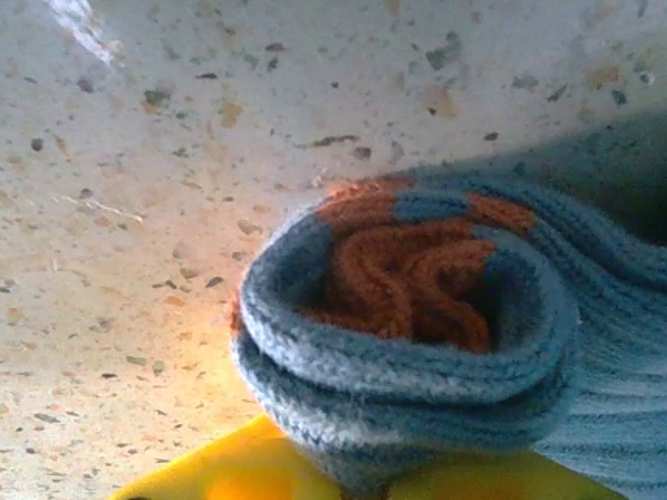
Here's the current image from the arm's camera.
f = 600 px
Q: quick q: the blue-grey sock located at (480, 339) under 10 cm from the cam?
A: yes
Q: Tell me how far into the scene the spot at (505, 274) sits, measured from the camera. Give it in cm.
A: 7.4
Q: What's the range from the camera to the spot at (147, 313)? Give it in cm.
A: 9.6
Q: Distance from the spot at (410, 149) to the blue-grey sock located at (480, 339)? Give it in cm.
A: 2.6
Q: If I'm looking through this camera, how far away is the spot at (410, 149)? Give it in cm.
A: 7.5
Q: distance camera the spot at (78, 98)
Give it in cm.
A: 6.8
